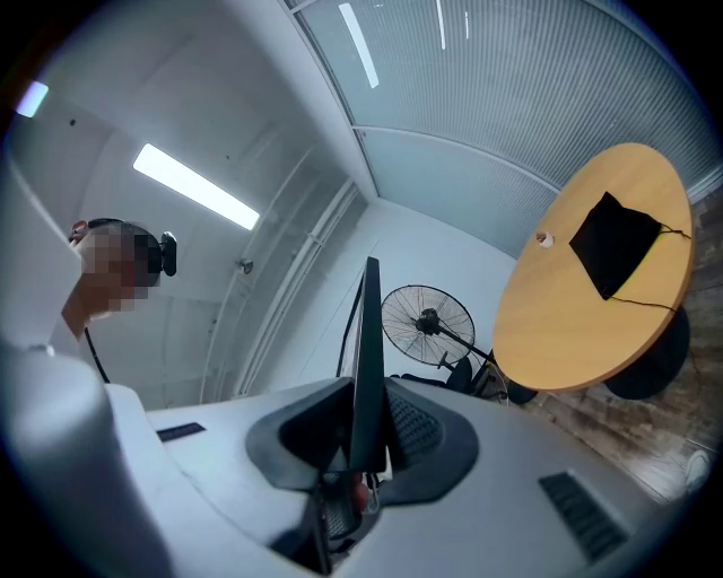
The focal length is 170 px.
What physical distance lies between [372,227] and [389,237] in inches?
13.14

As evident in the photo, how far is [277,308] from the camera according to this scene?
2279mm

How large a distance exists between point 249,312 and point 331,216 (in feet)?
6.903

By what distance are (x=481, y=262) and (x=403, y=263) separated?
1.004m

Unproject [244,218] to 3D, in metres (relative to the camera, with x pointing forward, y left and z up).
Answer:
(1.353, 1.136, 0.704)

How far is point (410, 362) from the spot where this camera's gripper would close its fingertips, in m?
2.192

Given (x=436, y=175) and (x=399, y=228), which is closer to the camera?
(x=436, y=175)

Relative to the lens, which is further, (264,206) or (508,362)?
(264,206)

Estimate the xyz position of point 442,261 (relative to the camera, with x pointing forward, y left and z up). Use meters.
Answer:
(2.067, -1.002, 0.401)

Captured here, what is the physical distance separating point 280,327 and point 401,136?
310.7 centimetres

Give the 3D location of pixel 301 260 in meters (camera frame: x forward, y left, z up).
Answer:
(2.173, 0.841, 0.430)

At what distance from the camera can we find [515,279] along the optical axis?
78.1 centimetres

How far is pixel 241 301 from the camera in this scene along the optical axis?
2.429 metres

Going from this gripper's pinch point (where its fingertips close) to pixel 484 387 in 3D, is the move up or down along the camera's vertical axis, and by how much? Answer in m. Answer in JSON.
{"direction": "down", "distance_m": 0.996}

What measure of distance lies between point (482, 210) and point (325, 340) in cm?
255.4

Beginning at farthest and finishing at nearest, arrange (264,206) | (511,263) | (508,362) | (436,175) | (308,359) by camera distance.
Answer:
(308,359) → (264,206) → (511,263) → (436,175) → (508,362)

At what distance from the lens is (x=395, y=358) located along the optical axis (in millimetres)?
2109

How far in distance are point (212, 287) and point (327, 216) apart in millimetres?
1976

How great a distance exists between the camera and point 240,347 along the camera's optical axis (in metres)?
2.656

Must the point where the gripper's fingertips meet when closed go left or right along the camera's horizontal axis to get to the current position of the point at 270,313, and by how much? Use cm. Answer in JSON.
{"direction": "left", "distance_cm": 129.7}

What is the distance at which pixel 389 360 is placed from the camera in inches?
84.04

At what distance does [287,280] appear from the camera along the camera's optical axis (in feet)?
7.131

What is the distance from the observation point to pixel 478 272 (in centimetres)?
187.8

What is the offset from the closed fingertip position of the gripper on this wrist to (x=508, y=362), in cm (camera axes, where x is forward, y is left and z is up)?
(38.4, -53.9, -20.6)

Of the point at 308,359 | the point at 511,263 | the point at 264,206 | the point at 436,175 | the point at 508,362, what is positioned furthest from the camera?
the point at 308,359

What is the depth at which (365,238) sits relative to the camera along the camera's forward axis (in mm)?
2518

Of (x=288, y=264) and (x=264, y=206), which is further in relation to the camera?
(x=288, y=264)
